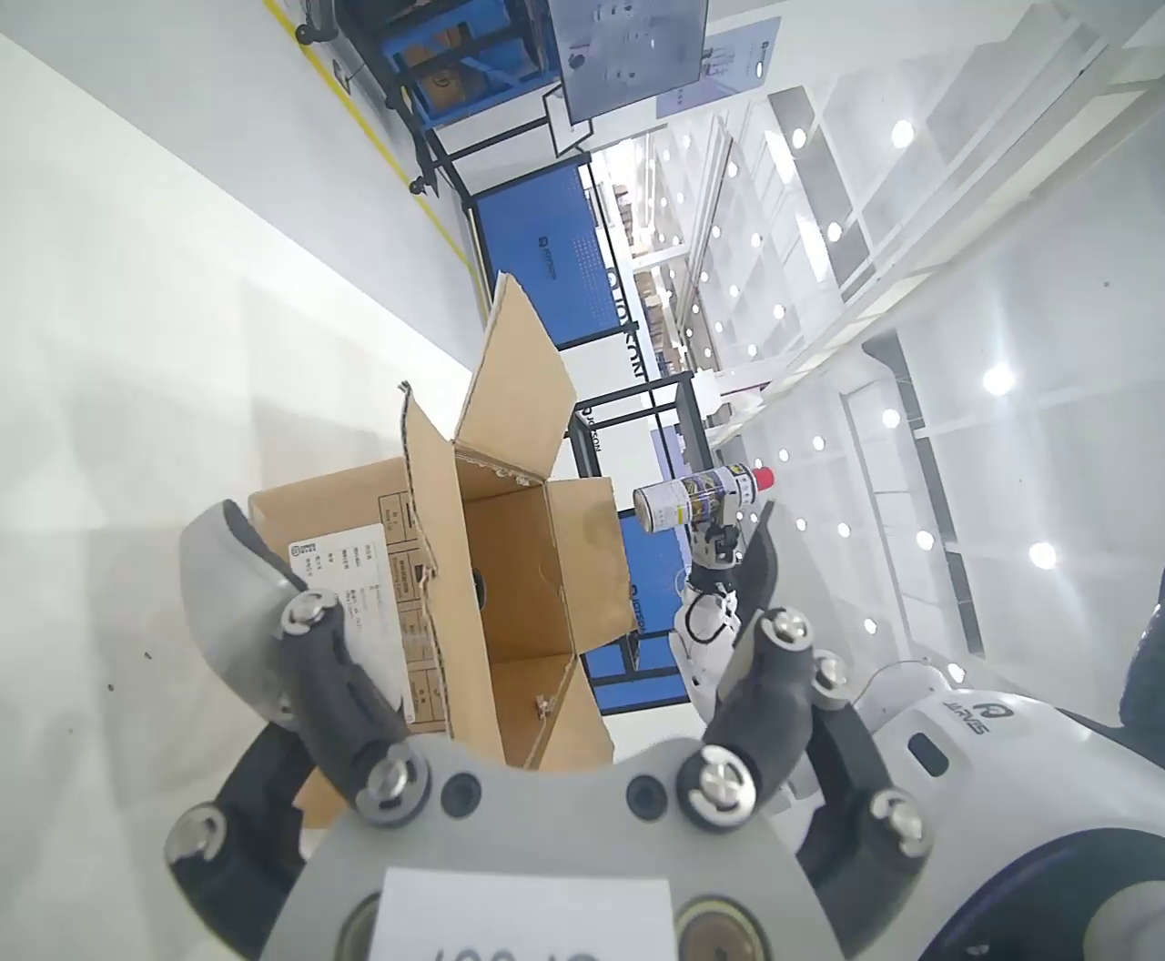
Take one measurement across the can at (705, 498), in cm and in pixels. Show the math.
Physical size ≈ 6.5 cm
Edges: (698, 472), (711, 518)
Size in the image = √((711 - 698)² + (518 - 472)²) = 48 px
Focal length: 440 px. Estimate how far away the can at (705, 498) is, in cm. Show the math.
Depth = focal length · physical size / size in the image = 440 · 6.5 / 48 = 59.6 cm
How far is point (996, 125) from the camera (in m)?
2.755
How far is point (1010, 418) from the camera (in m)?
3.566
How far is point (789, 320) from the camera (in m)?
5.239
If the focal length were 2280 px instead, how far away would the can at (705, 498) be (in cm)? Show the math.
Depth = focal length · physical size / size in the image = 2280 · 6.5 / 48 = 308.8 cm
